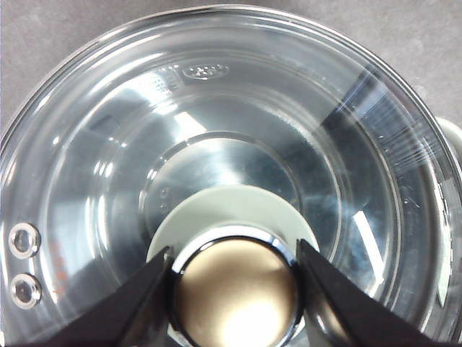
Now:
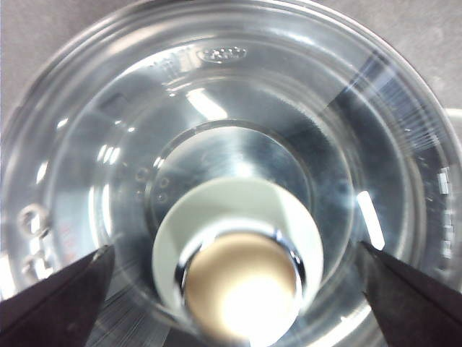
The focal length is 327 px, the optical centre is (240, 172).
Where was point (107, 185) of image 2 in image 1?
[102, 196]
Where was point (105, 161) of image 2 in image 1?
[100, 174]
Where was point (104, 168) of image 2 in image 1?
[99, 180]
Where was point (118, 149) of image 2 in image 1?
[113, 163]
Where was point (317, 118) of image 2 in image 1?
[303, 128]
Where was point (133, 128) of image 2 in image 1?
[126, 143]
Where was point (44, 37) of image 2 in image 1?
[44, 59]
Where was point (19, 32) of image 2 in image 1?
[20, 54]
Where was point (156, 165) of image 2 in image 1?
[149, 177]
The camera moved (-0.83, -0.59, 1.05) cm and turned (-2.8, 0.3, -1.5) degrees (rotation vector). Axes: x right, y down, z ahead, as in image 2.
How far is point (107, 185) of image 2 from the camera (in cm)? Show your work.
In image 1: (102, 196)
Lens distortion: small
With the camera's turn undone = (102, 196) rotated by (2.8, -0.3, 1.5) degrees = (100, 176)
Disparity in y = 176 - 185 = -9 px, too small to triangulate
Depth by eye: about 22.5 cm
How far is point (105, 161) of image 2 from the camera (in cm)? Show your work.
In image 1: (100, 174)
Lens distortion: small
With the camera's turn undone = (100, 174) rotated by (2.8, -0.3, 1.5) degrees = (98, 154)
Disparity in x = 98 - 105 = -7 px, too small to triangulate
Depth by eye: about 21.2 cm
